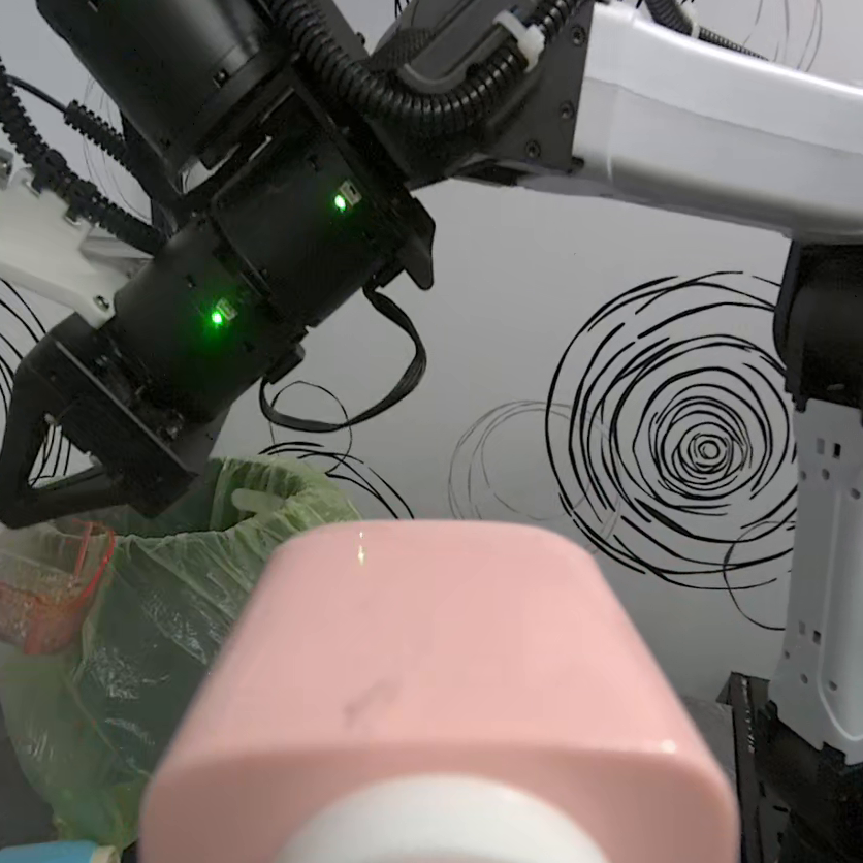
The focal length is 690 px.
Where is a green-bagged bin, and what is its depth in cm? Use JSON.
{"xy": [95, 702], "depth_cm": 38.7}
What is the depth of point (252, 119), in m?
0.221
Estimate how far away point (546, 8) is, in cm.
22.9
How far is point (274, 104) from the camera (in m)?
0.223
